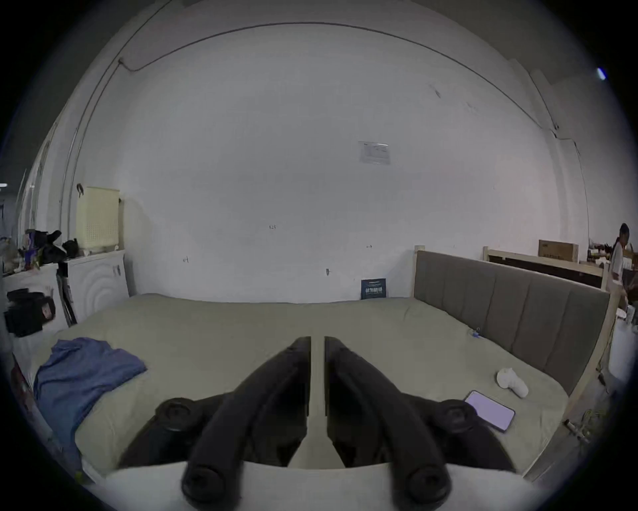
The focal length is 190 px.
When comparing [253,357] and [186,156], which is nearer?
[253,357]

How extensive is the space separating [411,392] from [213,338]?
722 mm

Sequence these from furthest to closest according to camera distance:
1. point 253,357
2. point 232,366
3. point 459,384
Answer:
point 253,357, point 232,366, point 459,384

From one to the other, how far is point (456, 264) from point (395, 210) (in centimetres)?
55.0

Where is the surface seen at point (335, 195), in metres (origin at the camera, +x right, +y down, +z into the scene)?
(0.101, -0.373, 1.126)

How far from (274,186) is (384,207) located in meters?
0.709

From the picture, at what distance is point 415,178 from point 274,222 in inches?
39.71

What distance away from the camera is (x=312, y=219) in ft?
3.716

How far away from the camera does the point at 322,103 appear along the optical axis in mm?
1043

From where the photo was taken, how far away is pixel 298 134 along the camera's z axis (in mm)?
1067

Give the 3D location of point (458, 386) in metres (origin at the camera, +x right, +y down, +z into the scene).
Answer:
(0.387, 0.361, 0.344)

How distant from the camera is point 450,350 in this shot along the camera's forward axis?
1.631ft

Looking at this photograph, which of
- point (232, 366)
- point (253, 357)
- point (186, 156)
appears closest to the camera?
point (232, 366)

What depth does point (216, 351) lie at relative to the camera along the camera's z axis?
0.556 metres

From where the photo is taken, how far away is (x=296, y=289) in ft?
3.816

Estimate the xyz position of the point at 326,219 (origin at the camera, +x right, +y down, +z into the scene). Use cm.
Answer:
(4.5, -22.2, 113.8)

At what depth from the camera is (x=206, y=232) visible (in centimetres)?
109.2

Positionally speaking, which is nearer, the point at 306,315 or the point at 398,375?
the point at 398,375

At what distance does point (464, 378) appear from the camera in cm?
36.2

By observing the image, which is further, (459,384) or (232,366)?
(232,366)

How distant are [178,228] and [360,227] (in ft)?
4.074

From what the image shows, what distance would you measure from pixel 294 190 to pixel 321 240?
1.145 feet

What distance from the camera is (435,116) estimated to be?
1078 mm
